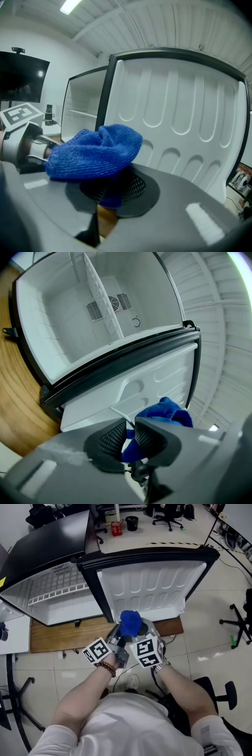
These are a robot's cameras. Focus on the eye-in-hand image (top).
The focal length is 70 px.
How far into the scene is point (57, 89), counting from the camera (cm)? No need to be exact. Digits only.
111
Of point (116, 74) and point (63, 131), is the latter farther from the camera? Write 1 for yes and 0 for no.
1
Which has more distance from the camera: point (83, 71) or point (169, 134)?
point (83, 71)
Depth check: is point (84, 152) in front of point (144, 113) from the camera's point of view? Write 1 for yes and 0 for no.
1
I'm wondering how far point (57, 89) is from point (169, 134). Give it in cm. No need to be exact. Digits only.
202
